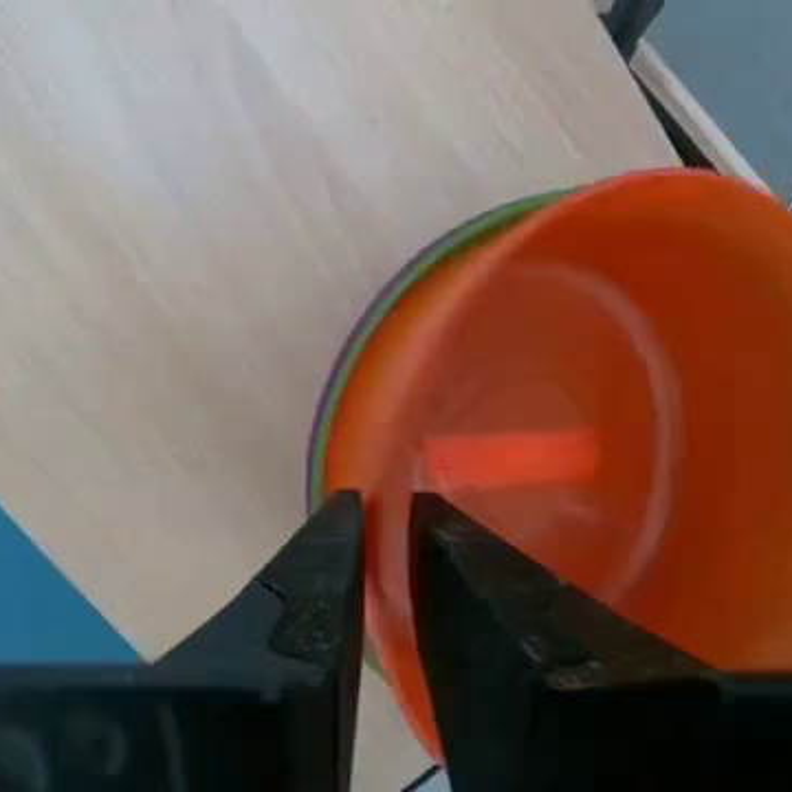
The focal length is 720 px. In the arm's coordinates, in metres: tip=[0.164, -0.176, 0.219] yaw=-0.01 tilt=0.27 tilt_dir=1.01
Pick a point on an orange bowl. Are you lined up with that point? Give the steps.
Orange bowl: pixel (643, 419)
Spot straight below the gripper: (305, 425)
Offset right in the picture ~ 0.078 m
Offset up in the picture ~ 0.006 m
Picture right, in the arm's axes = (cos(yaw), sin(yaw)) = (cos(-0.01), sin(-0.01)) = (1.000, -0.010)
Picture up, in the arm's axes = (-sin(yaw), cos(yaw)) = (0.010, 1.000)
Move = offset right * picture right + offset up * picture up = 0.078 * (1.000, -0.010) + 0.006 * (0.010, 1.000) = (0.078, 0.005) m
Goal = tip + move = (0.164, -0.176) + (0.078, 0.005) = (0.242, -0.171) m
Length of the move = sqrt(0.078**2 + 0.005**2) = 0.078 m
Lined up (within 0.02 m)? 0.078 >= 0.02, so no
